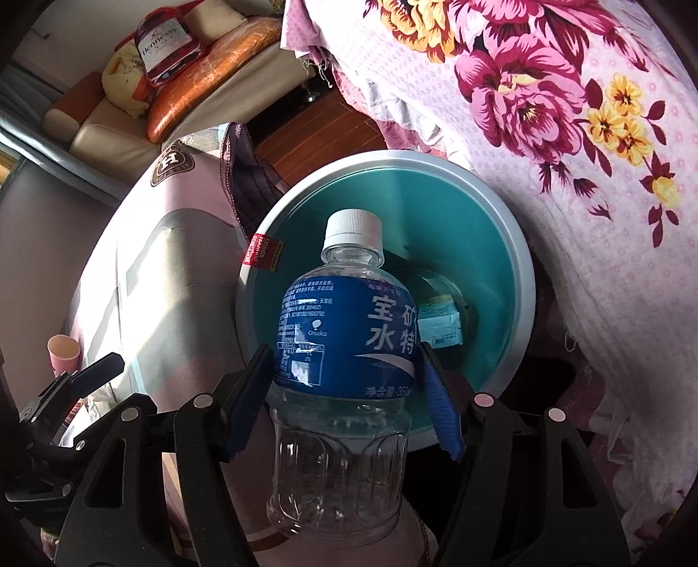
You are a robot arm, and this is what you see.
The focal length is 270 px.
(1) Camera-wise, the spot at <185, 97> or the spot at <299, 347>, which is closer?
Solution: The spot at <299, 347>.
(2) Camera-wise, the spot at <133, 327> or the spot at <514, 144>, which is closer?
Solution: The spot at <514, 144>.
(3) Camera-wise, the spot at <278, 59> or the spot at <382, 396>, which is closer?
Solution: The spot at <382, 396>.
